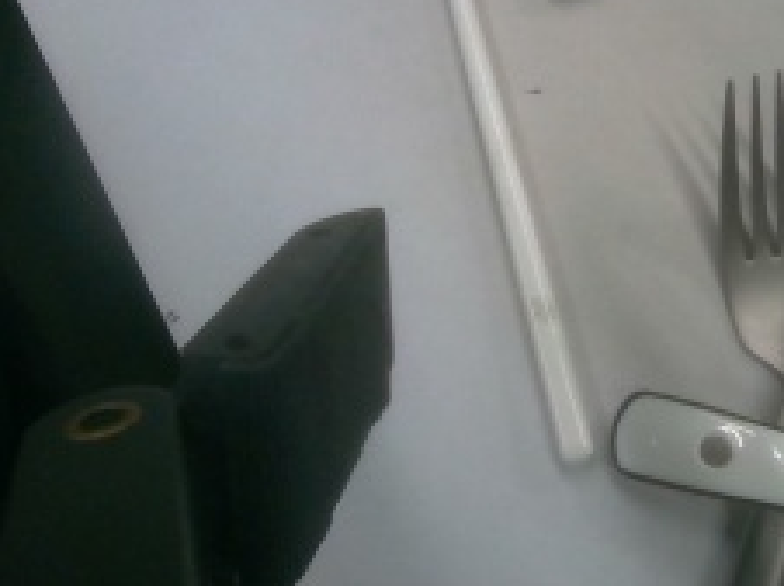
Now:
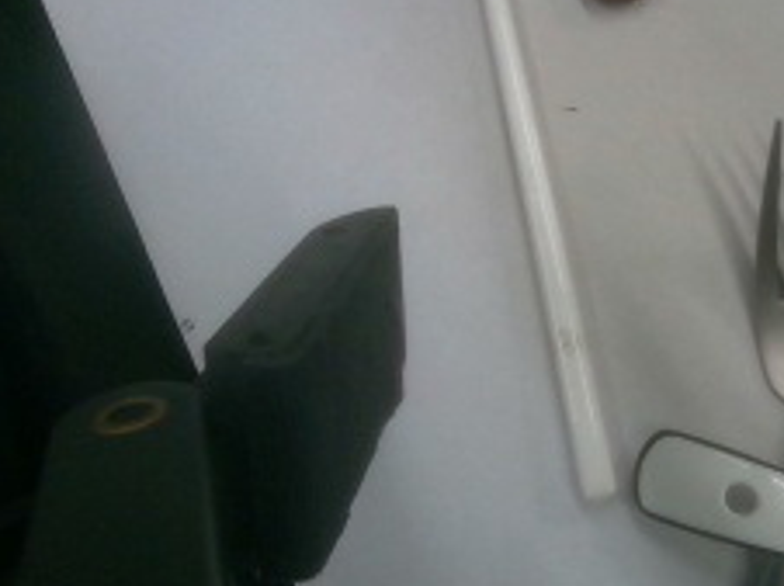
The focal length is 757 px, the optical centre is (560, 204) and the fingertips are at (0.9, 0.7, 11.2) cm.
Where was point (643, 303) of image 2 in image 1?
[613, 270]
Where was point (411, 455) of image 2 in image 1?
[391, 434]
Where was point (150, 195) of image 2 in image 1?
[134, 196]
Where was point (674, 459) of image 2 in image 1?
[650, 418]
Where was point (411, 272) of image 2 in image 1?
[394, 265]
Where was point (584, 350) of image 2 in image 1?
[556, 320]
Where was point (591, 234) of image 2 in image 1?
[559, 208]
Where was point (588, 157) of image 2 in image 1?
[553, 135]
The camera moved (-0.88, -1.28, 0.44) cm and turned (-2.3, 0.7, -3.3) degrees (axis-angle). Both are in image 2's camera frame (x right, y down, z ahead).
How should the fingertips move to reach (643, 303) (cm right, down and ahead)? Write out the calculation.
Same point in image 1: (613, 270)
Lens distortion: small
With the camera's turn undone = (613, 270) rotated by (2.3, -0.7, 3.3) degrees = (601, 242)
Disparity in y = 242 − 303 = -61 px
Pixels from centre = 242 − 204 = 38 px
Depth = (focal length × move down − pixels from centre × move ahead) / disparity = (757 × (-1.28) − 38 × 0.44) / (-61) = (-968.96 − 16.72) / (-61) = -985.68 / (-61) = 16.2 cm
Right of the camera = (x − centre x) × depth / focal length = (643 − 560) × 16.2 / 757 = 1.8 cm
Down from the camera = (y − centre y) × depth / focal length = (303 − 204) × 16.2 / 757 = 2.1 cm
Offset = (right, down, depth) − fingertips = (1.8, 2.1, 16.2) − (0.9, 0.7, 11.2) = (0.9, 1.4, 5.0) cm
If I closed now, would that point be between the fingertips? no
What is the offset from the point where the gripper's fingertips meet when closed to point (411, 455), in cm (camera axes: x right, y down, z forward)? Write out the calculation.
Same point in image 1: (391, 434)
Lens distortion: small
With the camera's turn undone = (391, 434) rotated by (2.3, -0.7, 3.3) degrees = (371, 392)
Disparity in y = 392 − 455 = -63 px
Pixels from centre = 392 − 204 = 188 px
Depth = (focal length × move down − pixels from centre × move ahead) / disparity = (757 × (-1.28) − 188 × 0.44) / (-63) = (-968.96 − 82.72) / (-63) = -1051.68 / (-63) = 16.7 cm
Right of the camera = (x − centre x) × depth / focal length = (411 − 560) × 16.7 / 757 = -3.3 cm
Down from the camera = (y − centre y) × depth / focal length = (455 − 204) × 16.7 / 757 = 5.5 cm
Offset = (right, down, depth) − fingertips = (-3.3, 5.5, 16.7) − (0.9, 0.7, 11.2) = (-4.2, 4.8, 5.5) cm
If I closed now, would that point be between the fingertips? no
